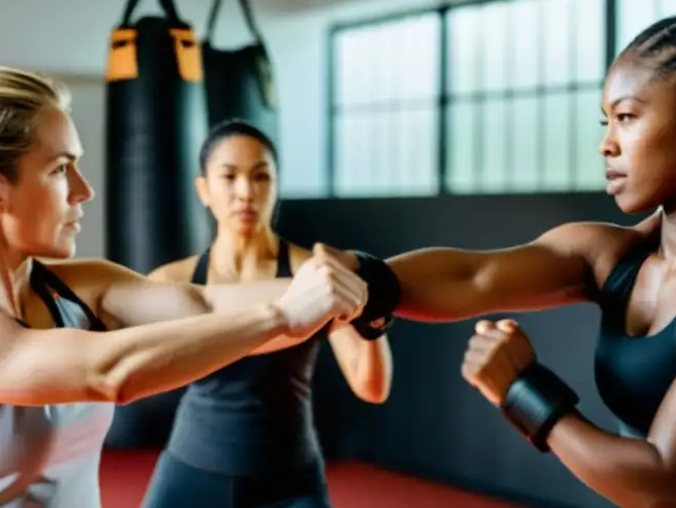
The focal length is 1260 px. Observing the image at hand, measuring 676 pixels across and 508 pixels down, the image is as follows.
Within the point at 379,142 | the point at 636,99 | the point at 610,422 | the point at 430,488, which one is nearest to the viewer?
the point at 636,99

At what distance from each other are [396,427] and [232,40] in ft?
8.94

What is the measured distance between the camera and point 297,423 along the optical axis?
2777mm

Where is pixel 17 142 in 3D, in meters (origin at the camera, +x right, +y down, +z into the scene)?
(-0.44, -0.15, 1.72)

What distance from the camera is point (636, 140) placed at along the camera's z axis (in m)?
1.70

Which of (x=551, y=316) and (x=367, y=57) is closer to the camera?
(x=551, y=316)

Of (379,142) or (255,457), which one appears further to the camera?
(379,142)

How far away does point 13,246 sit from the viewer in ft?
5.80

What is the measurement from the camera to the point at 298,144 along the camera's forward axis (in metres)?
8.02

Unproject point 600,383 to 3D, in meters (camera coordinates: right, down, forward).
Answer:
(0.38, 0.19, 1.81)

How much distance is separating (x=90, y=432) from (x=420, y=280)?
0.55m

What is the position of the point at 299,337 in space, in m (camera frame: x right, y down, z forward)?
(-0.05, 0.12, 1.74)

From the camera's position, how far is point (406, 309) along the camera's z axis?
6.42 ft

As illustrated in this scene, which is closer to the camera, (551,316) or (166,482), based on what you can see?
(166,482)

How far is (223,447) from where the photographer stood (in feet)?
8.79

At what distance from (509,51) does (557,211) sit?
1626 millimetres

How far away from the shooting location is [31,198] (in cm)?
173

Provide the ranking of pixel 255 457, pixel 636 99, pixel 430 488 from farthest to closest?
pixel 430 488
pixel 255 457
pixel 636 99

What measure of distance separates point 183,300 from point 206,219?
4242mm

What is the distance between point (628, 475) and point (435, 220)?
179 inches

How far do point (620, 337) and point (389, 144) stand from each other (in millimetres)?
5929

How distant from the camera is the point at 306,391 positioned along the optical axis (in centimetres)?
287

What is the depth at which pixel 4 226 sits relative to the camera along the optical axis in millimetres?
1750
